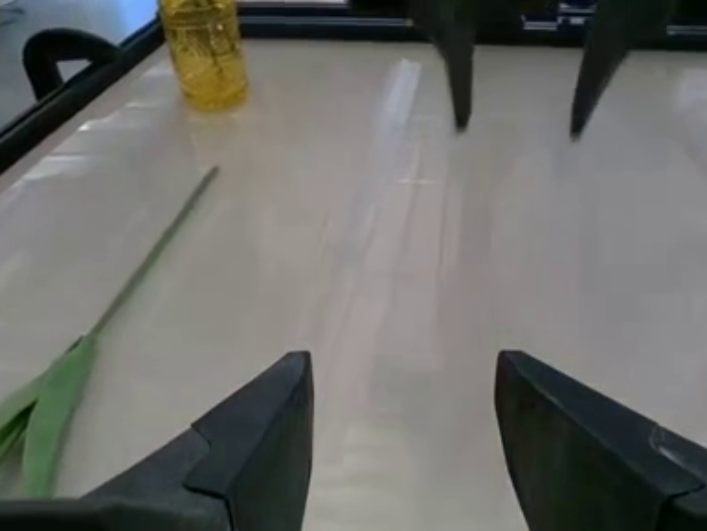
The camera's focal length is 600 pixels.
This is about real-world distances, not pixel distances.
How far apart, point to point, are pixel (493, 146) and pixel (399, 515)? approximately 311 mm
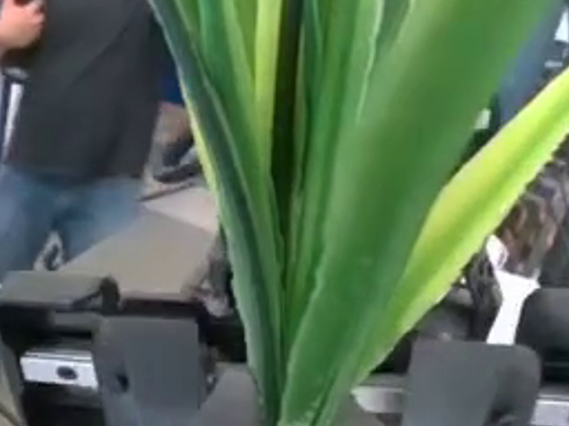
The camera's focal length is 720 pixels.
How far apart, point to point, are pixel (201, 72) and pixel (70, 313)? approximately 136 mm
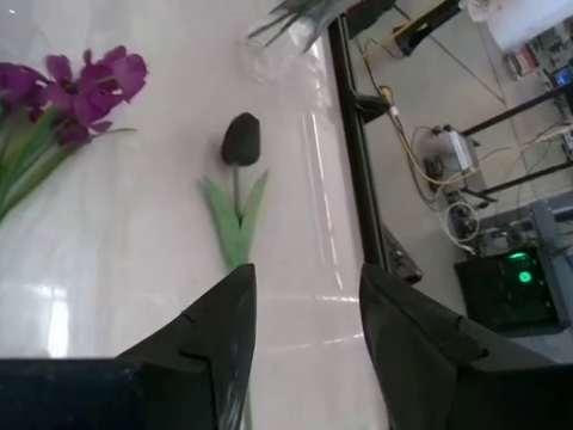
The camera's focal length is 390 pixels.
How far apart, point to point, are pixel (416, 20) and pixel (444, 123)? approximately 866 mm
